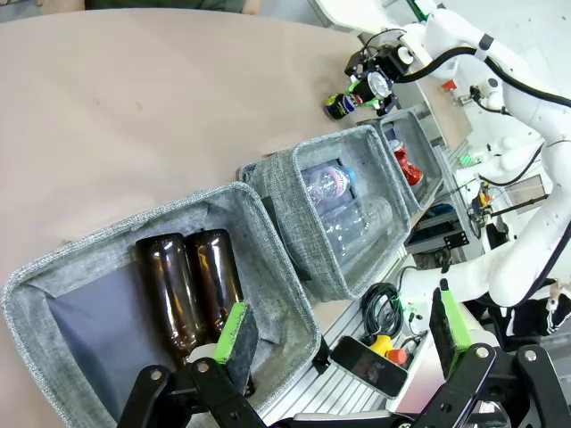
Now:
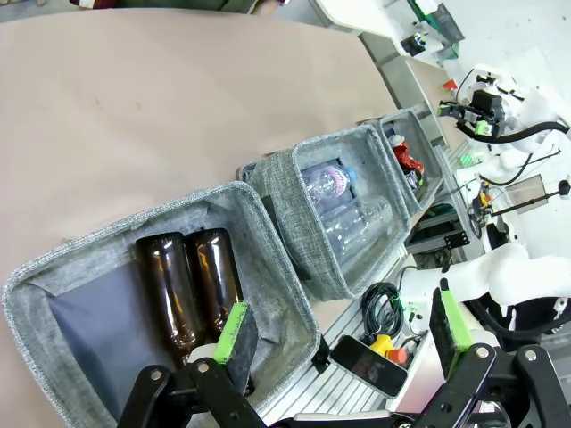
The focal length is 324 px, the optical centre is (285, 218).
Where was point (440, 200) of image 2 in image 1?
[439, 200]
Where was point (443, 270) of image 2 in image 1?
[443, 270]
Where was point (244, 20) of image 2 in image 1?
[242, 19]
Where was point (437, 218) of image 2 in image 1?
[437, 219]
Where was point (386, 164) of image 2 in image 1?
[386, 164]
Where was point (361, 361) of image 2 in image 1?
[361, 362]
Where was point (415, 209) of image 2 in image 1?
[415, 210]
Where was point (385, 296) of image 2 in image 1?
[385, 296]
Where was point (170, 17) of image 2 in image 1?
[170, 17]
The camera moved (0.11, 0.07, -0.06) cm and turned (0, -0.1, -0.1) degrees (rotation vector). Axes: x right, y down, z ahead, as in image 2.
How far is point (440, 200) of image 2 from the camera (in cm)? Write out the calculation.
Match in image 1: (439, 200)
Lens distortion: too large to triangulate
Depth ≈ 180.0 cm
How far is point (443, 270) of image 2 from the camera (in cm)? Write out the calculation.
Match in image 1: (443, 270)
Lens distortion: too large to triangulate
Depth ≈ 84.7 cm
